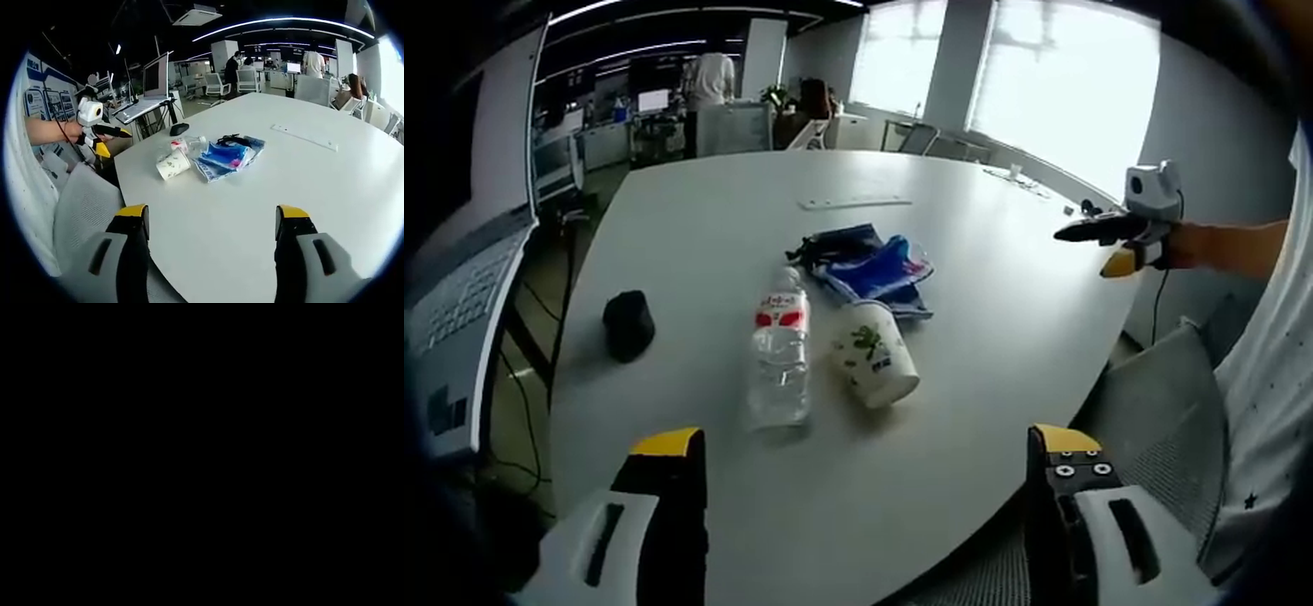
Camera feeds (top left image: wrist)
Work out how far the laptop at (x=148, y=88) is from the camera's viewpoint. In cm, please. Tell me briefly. About 71.1 cm.
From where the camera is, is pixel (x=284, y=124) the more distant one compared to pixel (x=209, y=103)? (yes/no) no
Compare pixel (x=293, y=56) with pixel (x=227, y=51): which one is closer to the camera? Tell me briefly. Pixel (x=293, y=56) is the nearer one.
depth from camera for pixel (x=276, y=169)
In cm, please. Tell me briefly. 31.9 cm.
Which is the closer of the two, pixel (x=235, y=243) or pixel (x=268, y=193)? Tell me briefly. Pixel (x=235, y=243) is in front.
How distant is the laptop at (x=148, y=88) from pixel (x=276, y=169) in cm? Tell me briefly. Close to 80.3 cm.
